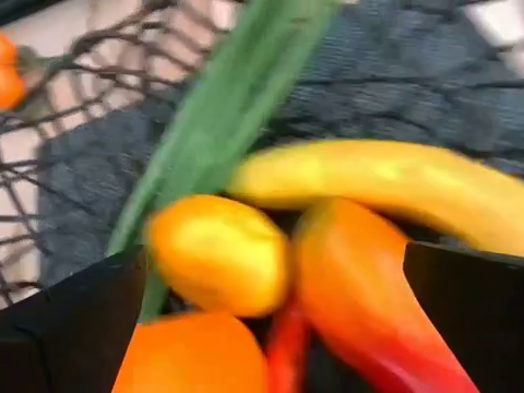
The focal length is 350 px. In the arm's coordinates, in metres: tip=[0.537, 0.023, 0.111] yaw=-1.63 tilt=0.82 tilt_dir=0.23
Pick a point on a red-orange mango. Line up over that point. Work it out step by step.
Red-orange mango: pixel (358, 289)
Where the gripper would land: (303, 284)
Error right in the image ≈ 0.022 m
Error up in the image ≈ -0.005 m
Image right, in the arm's axes = (cos(yaw), sin(yaw)) = (cos(-1.63), sin(-1.63)) = (-0.059, -0.998)
Image up, in the arm's axes = (-sin(yaw), cos(yaw)) = (0.998, -0.059)
Move = error right · image right + error up · image up = 0.022 · (-0.059, -0.998) + (-0.005) · (0.998, -0.059) = (-0.006, -0.022) m
Goal = tip + move = (0.537, 0.023) + (-0.006, -0.022) = (0.531, 0.001) m
Length of the move = √((-0.006)² + (-0.022)²) = 0.023 m
Lined up to begin with (within 0.02 m)? 0.023 ≥ 0.02, so no
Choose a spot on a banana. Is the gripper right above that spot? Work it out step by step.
Banana: pixel (402, 191)
Where the gripper would land: (303, 284)
Error right in the image ≈ 0.045 m
Error up in the image ≈ 0.035 m
Image right, in the arm's axes = (cos(yaw), sin(yaw)) = (cos(-1.63), sin(-1.63)) = (-0.059, -0.998)
Image up, in the arm's axes = (-sin(yaw), cos(yaw)) = (0.998, -0.059)
Move = error right · image right + error up · image up = 0.045 · (-0.059, -0.998) + 0.035 · (0.998, -0.059) = (0.032, -0.047) m
Goal = tip + move = (0.537, 0.023) + (0.032, -0.047) = (0.569, -0.024) m
Length of the move = √(0.032² + (-0.047)²) = 0.057 m
Lined up (within 0.02 m)? 0.057 ≥ 0.02, so no
